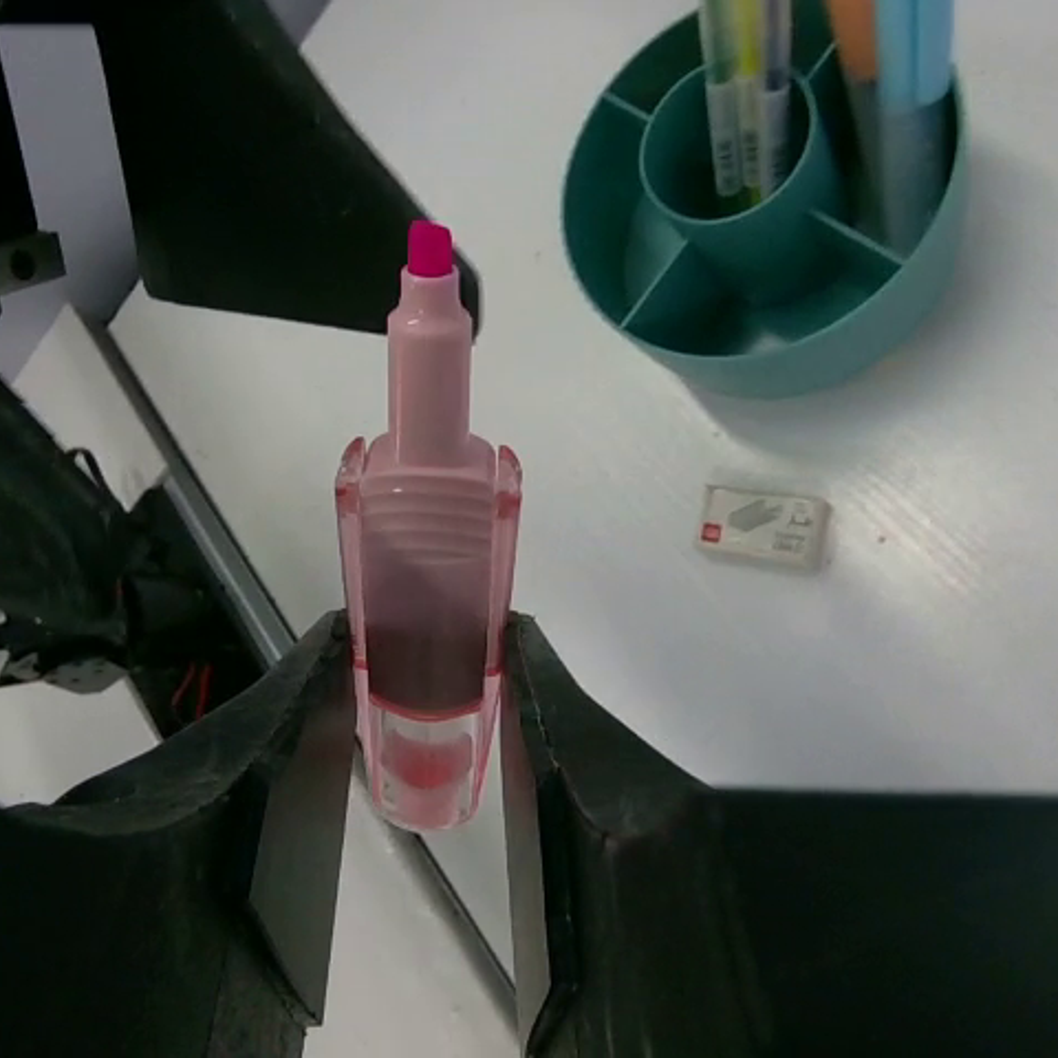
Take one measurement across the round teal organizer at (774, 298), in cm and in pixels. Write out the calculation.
Physical size ≈ 15.7 cm
Edges: (601, 99), (936, 299)
Size in the image = √((936 - 601)² + (299 - 99)²) = 390 px
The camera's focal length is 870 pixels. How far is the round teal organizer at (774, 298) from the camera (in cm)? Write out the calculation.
Distance = focal length · physical size / size in the image = 870 · 15.7 / 390 = 35.0 cm
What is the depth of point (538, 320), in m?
0.473
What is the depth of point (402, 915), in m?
0.474
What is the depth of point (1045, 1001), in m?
0.030
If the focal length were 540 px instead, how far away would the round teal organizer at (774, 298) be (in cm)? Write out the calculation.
Distance = focal length · physical size / size in the image = 540 · 15.7 / 390 = 21.7 cm
